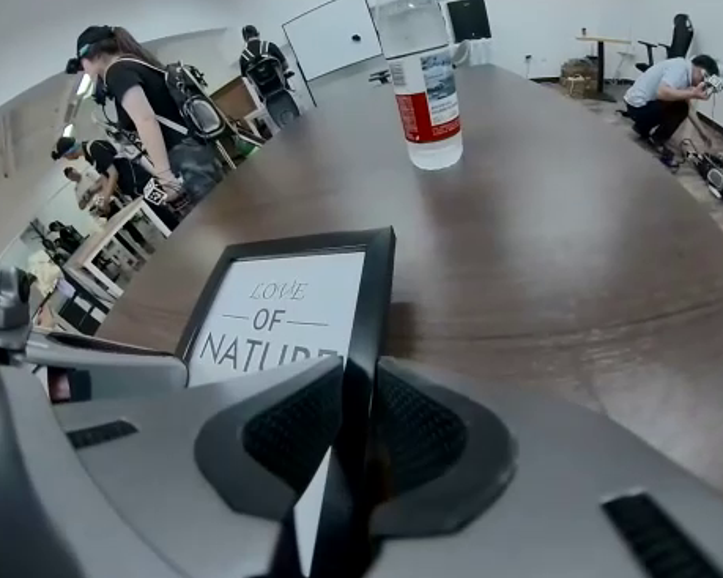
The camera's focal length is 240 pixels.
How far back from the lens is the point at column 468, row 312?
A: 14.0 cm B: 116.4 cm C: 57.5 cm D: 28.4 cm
A

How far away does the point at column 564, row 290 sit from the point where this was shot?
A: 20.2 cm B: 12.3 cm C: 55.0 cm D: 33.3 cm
B

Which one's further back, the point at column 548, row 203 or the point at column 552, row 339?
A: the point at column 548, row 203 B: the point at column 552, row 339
A

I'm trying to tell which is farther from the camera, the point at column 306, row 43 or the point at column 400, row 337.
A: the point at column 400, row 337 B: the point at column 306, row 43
B

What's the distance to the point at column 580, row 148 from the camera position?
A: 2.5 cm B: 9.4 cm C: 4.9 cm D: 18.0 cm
D

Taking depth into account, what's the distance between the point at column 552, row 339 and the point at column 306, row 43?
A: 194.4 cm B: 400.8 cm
B

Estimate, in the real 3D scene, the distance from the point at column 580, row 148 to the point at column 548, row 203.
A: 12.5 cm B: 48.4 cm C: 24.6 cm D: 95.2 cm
A

